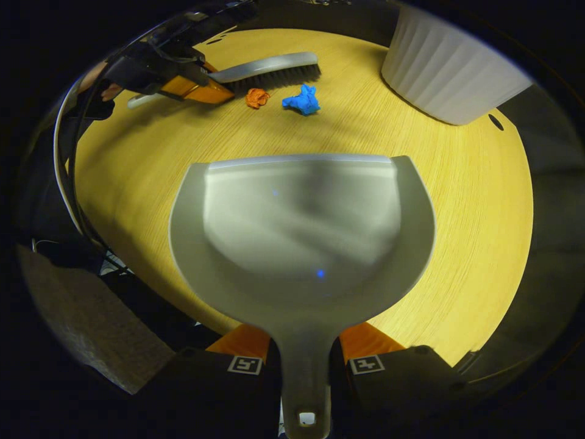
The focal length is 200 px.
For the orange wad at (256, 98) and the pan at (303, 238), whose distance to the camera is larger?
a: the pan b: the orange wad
b
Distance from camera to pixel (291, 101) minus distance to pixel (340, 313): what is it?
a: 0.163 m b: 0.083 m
b
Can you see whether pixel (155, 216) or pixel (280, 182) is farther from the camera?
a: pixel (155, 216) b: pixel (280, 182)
a
